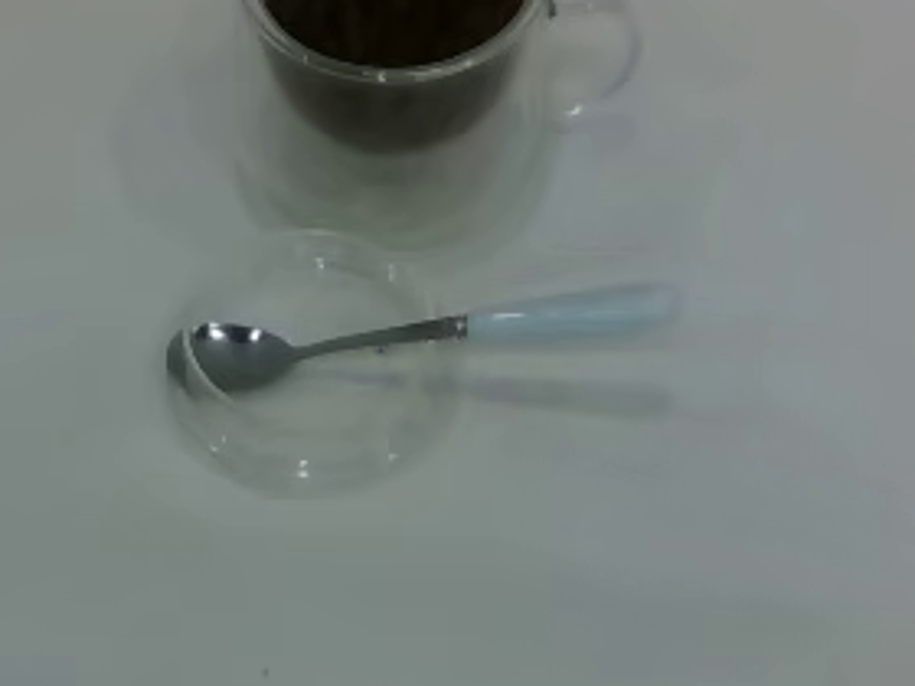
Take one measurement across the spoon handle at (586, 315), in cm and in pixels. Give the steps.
Real size ≈ 6.4 cm
Opposite edges: (468, 330), (679, 304)
Size in the image = √((679 − 468)² + (330 − 304)²) = 213 px
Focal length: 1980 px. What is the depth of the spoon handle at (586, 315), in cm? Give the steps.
Depth = focal length × real size ÷ size in the image = 1980 × 6.4 ÷ 213 = 59.5 cm
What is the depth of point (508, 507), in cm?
56.6
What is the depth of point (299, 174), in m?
0.61
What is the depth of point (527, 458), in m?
0.57
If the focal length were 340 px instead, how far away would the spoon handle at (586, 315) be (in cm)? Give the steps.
Depth = focal length × real size ÷ size in the image = 340 × 6.4 ÷ 213 = 10.2 cm
